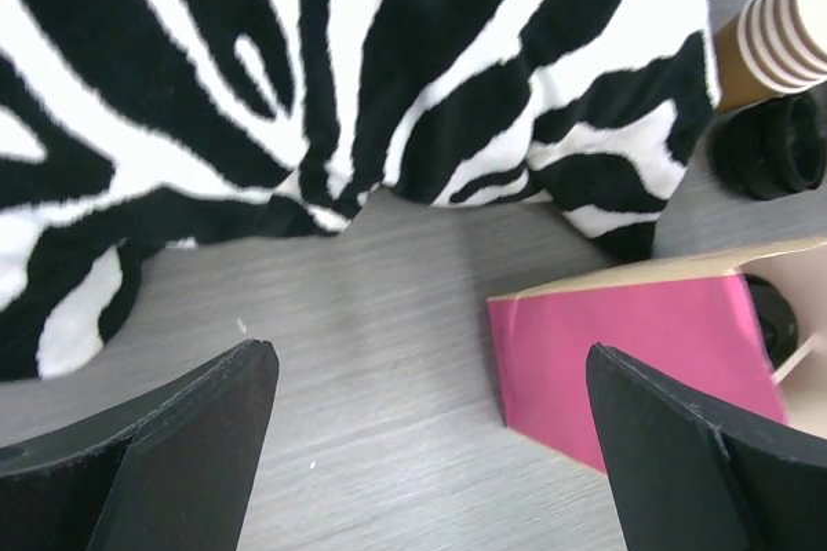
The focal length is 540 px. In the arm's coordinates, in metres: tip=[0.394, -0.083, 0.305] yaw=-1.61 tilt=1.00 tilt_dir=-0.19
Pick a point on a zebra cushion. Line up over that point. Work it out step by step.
Zebra cushion: at (210, 95)
Spot straight below the gripper: (351, 344)
Gap right in the picture ≈ -0.085 m
Gap up in the picture ≈ 0.127 m
Picture right, in the arm's axes = (cos(yaw), sin(yaw)) = (cos(-1.61), sin(-1.61)) = (-0.039, -0.999)
Picture up, in the arm's axes = (-sin(yaw), cos(yaw)) = (0.999, -0.039)
Move = gap right * picture right + gap up * picture up = -0.085 * (-0.039, -0.999) + 0.127 * (0.999, -0.039) = (0.130, 0.080) m
New position = tip + move = (0.394, -0.083) + (0.130, 0.080) = (0.524, -0.003) m
Length of the move = sqrt(0.130^2 + 0.080^2) = 0.153 m
Lined up to begin with (within 0.02 m)? 0.153 >= 0.02, so no
